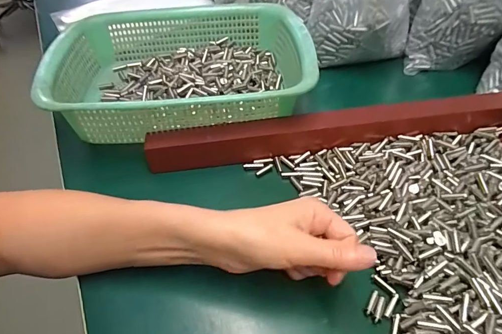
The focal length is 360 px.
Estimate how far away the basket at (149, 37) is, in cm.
45.4
